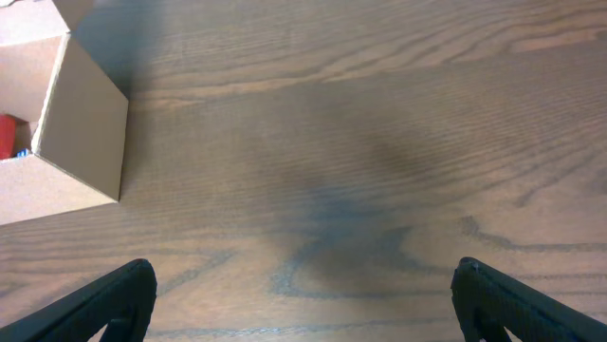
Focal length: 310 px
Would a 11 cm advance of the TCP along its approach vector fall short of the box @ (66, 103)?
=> Yes
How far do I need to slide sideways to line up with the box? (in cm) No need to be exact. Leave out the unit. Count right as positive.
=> -20
